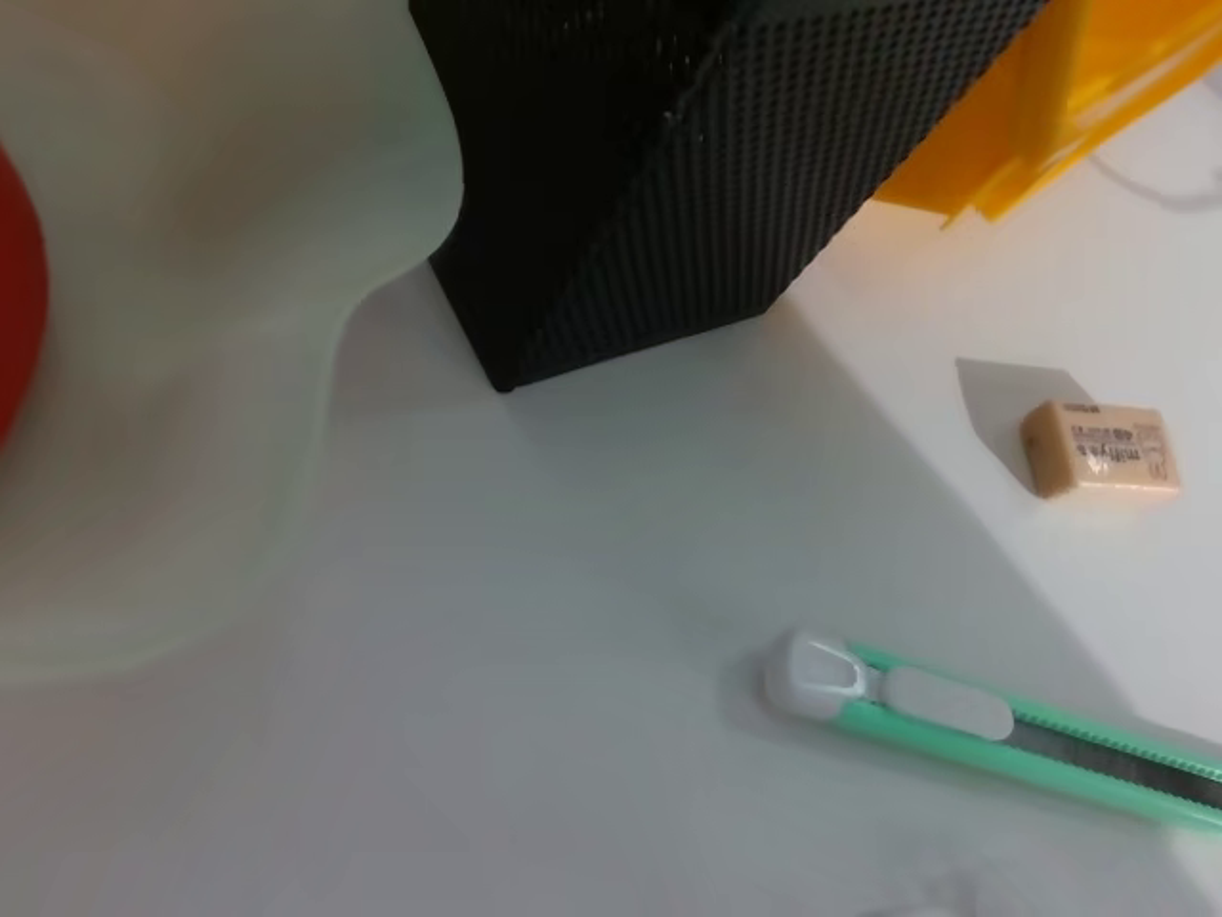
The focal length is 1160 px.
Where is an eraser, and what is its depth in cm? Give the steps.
Pixel: (1089, 449)
Opposite edges: (1025, 449), (1172, 452)
Apparent size = √((1172 - 1025)² + (452 - 449)²) = 147 px
Physical size ≈ 3.4 cm
Distance = focal length · physical size / apparent size = 1160 · 3.4 / 147 = 26.8 cm
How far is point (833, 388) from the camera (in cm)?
26.4
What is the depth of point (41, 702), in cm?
18.3
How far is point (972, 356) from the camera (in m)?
0.284
